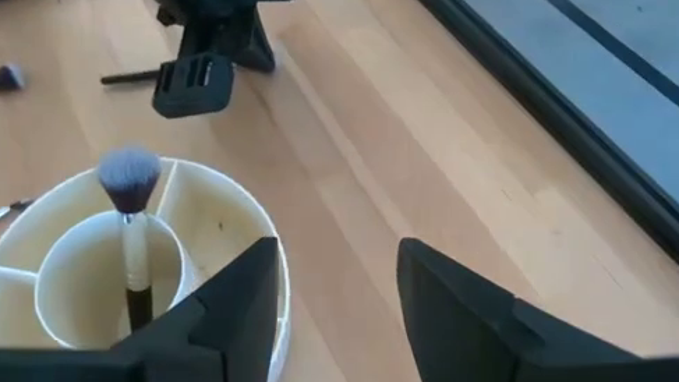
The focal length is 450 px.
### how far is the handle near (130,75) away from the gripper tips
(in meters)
0.347 m.

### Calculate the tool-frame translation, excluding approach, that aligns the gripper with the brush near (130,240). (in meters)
Left 0.083 m, then down 0.033 m.

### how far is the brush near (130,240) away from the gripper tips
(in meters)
0.119 m.

